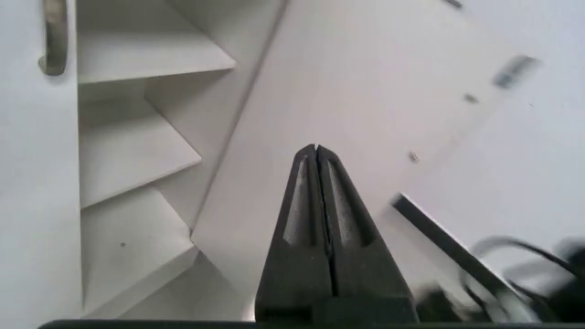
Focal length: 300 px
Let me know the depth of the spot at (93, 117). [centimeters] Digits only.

40.7

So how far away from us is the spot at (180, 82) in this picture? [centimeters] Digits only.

43.0

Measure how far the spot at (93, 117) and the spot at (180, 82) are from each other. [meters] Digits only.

0.126

